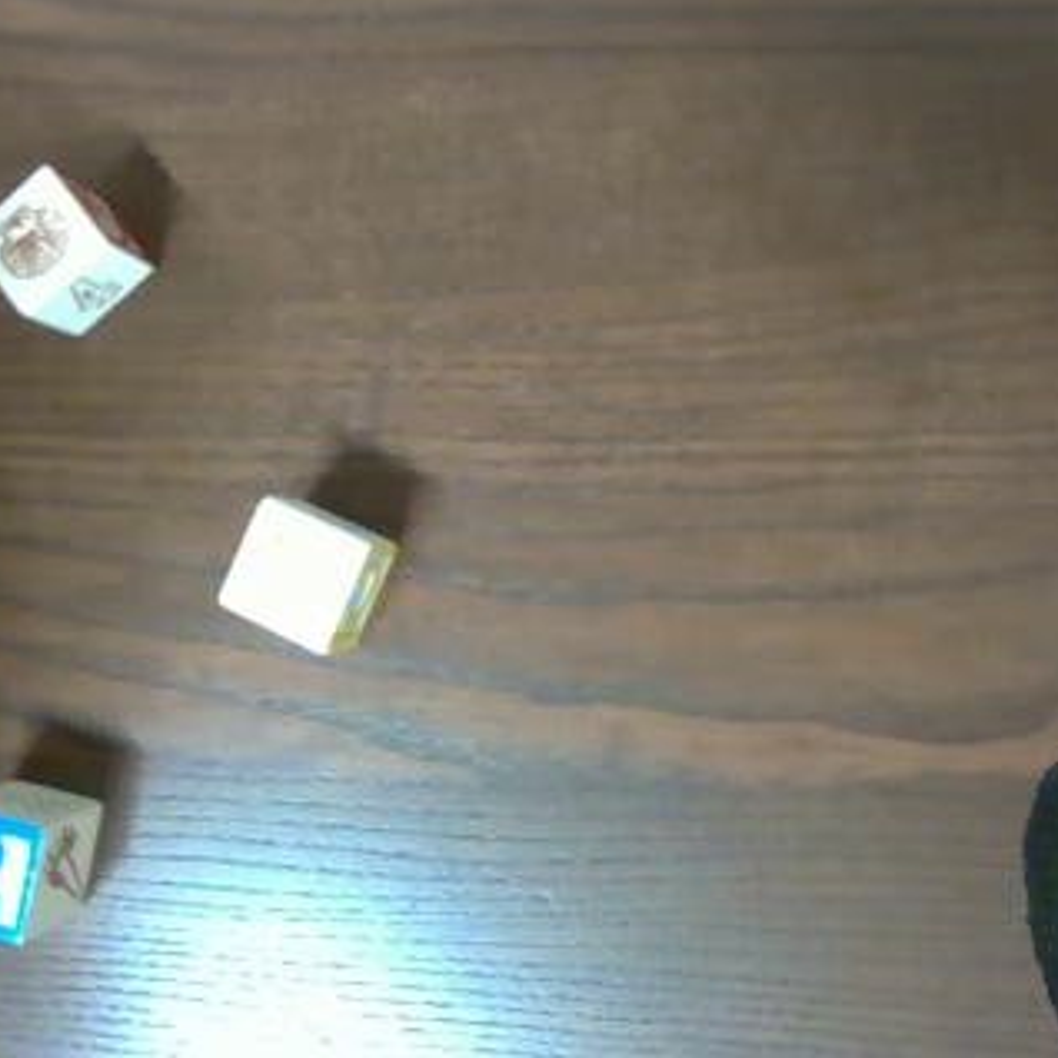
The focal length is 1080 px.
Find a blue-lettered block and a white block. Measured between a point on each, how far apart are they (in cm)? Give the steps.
Blue-lettered block: pixel (41, 823), depth ≈ 26.9 cm
White block: pixel (54, 247), depth ≈ 28.3 cm
Difference in the image plane ≈ 14.7 cm
Depth difference = 28.3 - 26.9 = 1.4 cm
Straight-line distance = sqrt(difference in the image plane^2 + depth difference^2) = sqrt(14.7^2 + 1.4^2) = 14.8 cm
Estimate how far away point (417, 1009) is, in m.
0.277
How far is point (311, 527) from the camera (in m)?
0.263
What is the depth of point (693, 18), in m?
0.291
